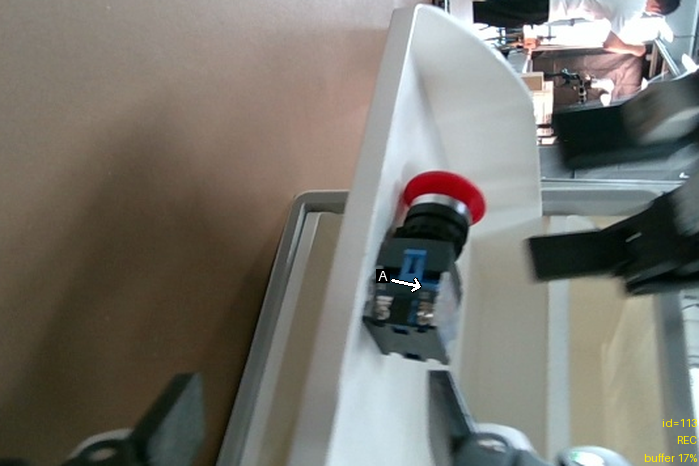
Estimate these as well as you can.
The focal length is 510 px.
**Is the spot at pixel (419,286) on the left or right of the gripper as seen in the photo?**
right

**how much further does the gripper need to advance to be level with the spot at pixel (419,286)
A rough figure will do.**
1 in

